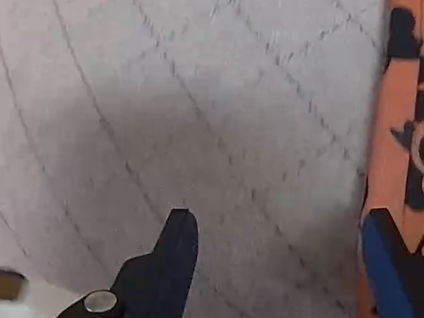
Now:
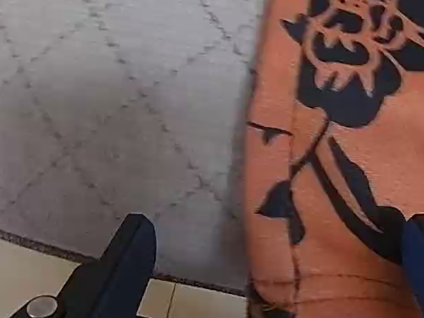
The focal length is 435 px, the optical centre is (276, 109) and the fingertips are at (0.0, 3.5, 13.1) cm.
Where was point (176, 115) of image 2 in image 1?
[288, 217]
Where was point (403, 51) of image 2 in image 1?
out of view
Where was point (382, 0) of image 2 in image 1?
out of view
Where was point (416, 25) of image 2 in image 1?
out of view
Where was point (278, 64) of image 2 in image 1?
[388, 171]
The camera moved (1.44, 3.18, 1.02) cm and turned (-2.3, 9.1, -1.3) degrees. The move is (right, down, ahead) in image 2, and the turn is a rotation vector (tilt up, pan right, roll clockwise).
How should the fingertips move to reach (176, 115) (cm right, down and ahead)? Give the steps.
Same point in image 1: (288, 217)
Lens distortion: small
Without the rotation = (288, 217) rotated by (2.3, -9.1, 1.3) degrees = (217, 199)
Shift in y = 199 - 115 = 84 px
Pixels from centre = 199 - 109 = 90 px
Depth = (focal length * move down - pixels from centre * move ahead) / shift = (435 * 3.18 - 90 * 1.02) / 84 = (1383.3 - 91.8) / 84 = 1291.5 / 84 = 15.4 cm
Right of the camera = (x - centre x) * depth / focal length = (176 - 276) * 15.4 / 435 = -3.5 cm
Down from the camera = (y - centre y) * depth / focal length = (115 - 109) * 15.4 / 435 = 0.2 cm
From the fingertips = (right, down, depth) - fingertips = (-3.5, 0.2, 15.4) - (0.0, 3.5, 13.1) = (-3.5, -3.3, 2.3) cm
Would closing now pinch that exact spot? no
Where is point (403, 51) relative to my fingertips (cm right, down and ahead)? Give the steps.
Same point in image 1: out of view, so can't triangulate
Depth: about 14.9 cm
Right of the camera: about 4.5 cm
Down from the camera: about -2.1 cm
From the fingertips = (right, down, depth) - fingertips = (4.5, -2.1, 14.9) - (0.0, 3.5, 13.1) = (4.5, -5.6, 1.8) cm
Would closing now pinch that exact spot? no
